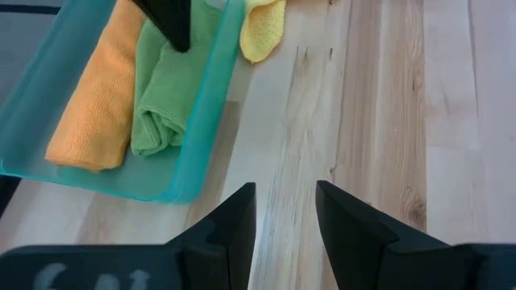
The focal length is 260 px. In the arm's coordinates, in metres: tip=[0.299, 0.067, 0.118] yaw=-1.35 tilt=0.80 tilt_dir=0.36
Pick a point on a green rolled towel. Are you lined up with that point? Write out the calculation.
Green rolled towel: pixel (165, 89)
Spot straight below the gripper: (293, 232)
Error right in the picture ≈ -0.103 m
Error up in the picture ≈ 0.113 m
Picture right, in the arm's axes = (cos(yaw), sin(yaw)) = (cos(-1.35), sin(-1.35)) = (0.219, -0.976)
Picture up, in the arm's axes = (-sin(yaw), cos(yaw)) = (0.976, 0.219)
Move = error right × picture right + error up × picture up = -0.103 × (0.219, -0.976) + 0.113 × (0.976, 0.219) = (0.088, 0.125) m
Target = tip + move = (0.299, 0.067) + (0.088, 0.125) = (0.387, 0.192) m
Length of the move = √(0.088² + 0.125²) = 0.153 m
Lined up (within 0.02 m)? 0.153 ≥ 0.02, so no
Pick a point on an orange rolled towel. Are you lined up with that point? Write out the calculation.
Orange rolled towel: pixel (93, 105)
Spot straight below the gripper: (293, 232)
Error right in the picture ≈ -0.185 m
Error up in the picture ≈ 0.113 m
Picture right, in the arm's axes = (cos(yaw), sin(yaw)) = (cos(-1.35), sin(-1.35)) = (0.219, -0.976)
Picture up, in the arm's axes = (-sin(yaw), cos(yaw)) = (0.976, 0.219)
Move = error right × picture right + error up × picture up = -0.185 × (0.219, -0.976) + 0.113 × (0.976, 0.219) = (0.070, 0.205) m
Target = tip + move = (0.299, 0.067) + (0.070, 0.205) = (0.369, 0.272) m
Length of the move = √(0.070² + 0.205²) = 0.217 m
Lined up (within 0.02 m)? 0.217 ≥ 0.02, so no
